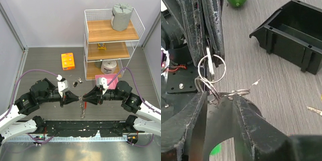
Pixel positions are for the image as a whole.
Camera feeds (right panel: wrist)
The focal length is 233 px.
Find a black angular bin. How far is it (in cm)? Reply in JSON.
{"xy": [287, 42], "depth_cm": 47.2}
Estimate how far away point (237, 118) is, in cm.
10.5
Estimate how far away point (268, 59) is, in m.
0.531
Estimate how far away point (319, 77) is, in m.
0.487
